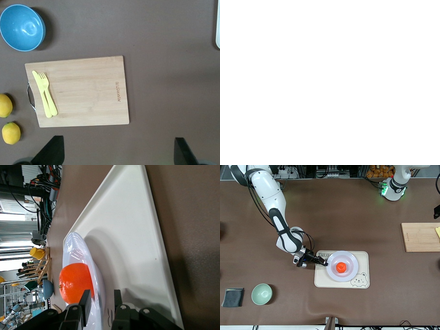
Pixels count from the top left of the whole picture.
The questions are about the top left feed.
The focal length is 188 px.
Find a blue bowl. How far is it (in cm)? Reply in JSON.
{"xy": [22, 28], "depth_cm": 58.8}
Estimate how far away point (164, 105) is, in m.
0.641
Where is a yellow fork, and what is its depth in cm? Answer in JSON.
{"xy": [45, 84], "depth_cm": 63.0}
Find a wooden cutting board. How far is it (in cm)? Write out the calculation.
Location: (79, 90)
Endpoints: (28, 97), (126, 89)
Apparent span = sqrt((126 - 28)^2 + (97 - 89)^2) = 98 px
Actual span ≈ 35.3 cm
Distance from the camera = focal length * actual span / apparent span = 188 * 35.3 / 98 = 67.7 cm
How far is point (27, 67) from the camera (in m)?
0.626
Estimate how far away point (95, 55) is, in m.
0.611
